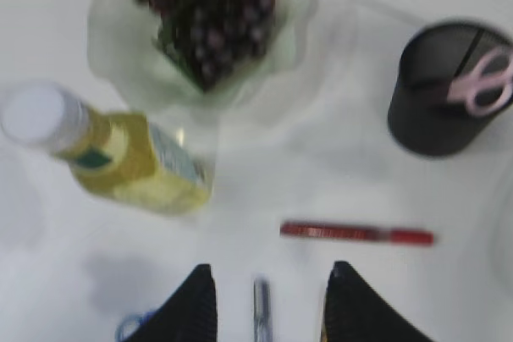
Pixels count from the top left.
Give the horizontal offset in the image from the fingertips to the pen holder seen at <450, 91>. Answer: Roughly 14.6 centimeters right.
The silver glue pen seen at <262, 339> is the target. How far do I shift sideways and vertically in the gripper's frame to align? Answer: To center the silver glue pen seen at <262, 339> on the tool axis, the gripper moves 0.3 centimeters left and 19.0 centimeters down.
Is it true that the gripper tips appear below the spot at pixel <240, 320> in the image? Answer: No.
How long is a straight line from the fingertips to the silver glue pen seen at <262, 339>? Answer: Around 25.5 centimeters to the silver glue pen seen at <262, 339>.
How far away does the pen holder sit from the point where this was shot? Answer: It's 32.5 centimeters away.
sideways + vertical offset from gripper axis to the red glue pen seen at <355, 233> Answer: Aligning the claw with the red glue pen seen at <355, 233> in the gripper frame takes 8.0 centimeters right and 11.4 centimeters down.
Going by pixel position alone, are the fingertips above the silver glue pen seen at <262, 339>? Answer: Yes.
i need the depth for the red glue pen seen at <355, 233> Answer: Maybe 36.4 centimeters.
